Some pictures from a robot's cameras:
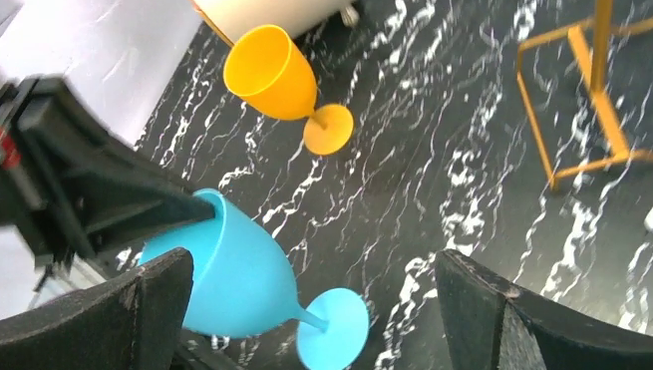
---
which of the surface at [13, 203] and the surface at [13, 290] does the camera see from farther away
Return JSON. {"estimate": "surface at [13, 290]"}
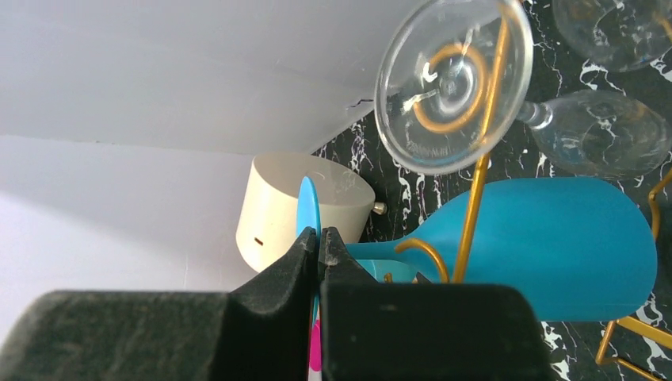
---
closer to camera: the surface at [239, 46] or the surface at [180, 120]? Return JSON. {"estimate": "surface at [239, 46]"}
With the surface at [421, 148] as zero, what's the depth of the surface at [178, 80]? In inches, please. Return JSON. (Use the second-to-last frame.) {"estimate_in": 10.8}
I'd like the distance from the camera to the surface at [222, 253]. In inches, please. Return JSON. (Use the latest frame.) {"estimate_in": 33.7}
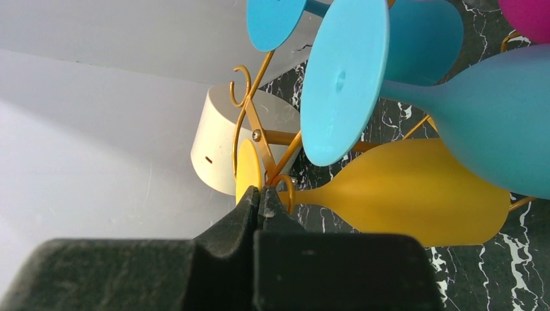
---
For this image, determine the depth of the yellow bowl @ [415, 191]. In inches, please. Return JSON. {"estimate_in": 6.6}
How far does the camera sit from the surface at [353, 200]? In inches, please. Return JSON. {"estimate_in": 7.0}
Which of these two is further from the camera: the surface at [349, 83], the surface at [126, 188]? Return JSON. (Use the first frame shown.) {"estimate": "surface at [349, 83]"}
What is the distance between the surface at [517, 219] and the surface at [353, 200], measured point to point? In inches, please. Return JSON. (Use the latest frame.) {"estimate_in": 11.5}
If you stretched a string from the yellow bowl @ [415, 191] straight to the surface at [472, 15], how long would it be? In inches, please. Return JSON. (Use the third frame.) {"estimate_in": 14.2}
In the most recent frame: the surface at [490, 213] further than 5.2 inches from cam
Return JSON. {"estimate": true}
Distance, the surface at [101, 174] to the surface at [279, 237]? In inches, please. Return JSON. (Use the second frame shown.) {"estimate_in": 19.3}
